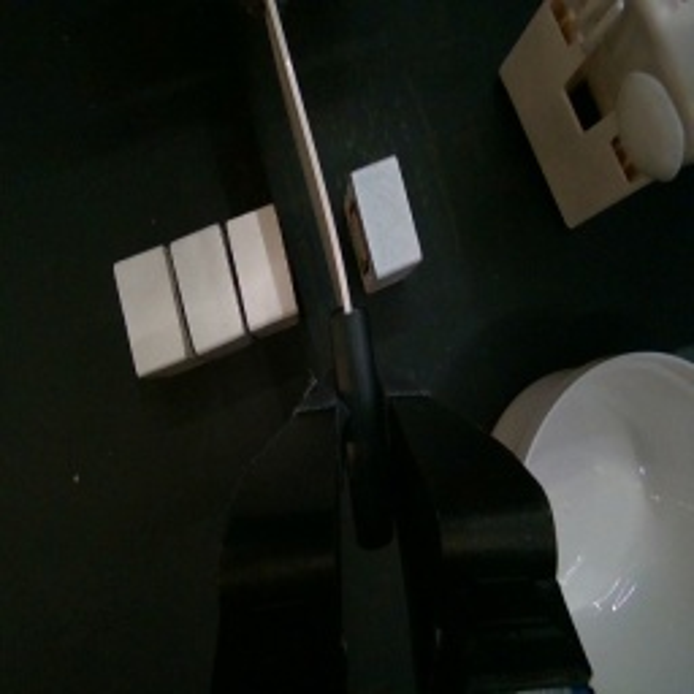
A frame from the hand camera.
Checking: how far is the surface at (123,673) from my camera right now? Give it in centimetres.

Somewhere near 20.6 centimetres.

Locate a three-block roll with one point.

(201,296)

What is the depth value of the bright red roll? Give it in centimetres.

I can't find the bright red roll in this picture.

